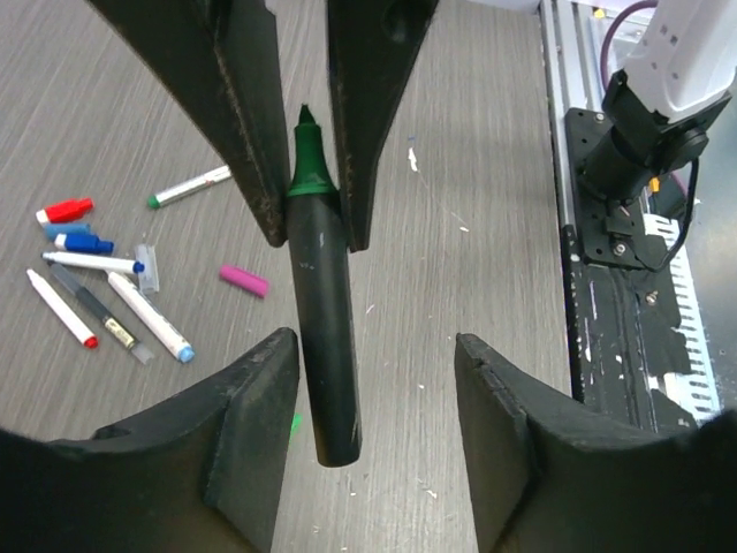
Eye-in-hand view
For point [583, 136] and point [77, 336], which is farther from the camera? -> Point [583, 136].
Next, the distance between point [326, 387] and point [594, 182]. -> 0.444 m.
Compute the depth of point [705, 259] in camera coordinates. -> 0.491 m.
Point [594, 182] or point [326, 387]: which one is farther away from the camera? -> Point [594, 182].
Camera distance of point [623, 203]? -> 0.490 m.
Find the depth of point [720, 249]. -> 0.501 m.
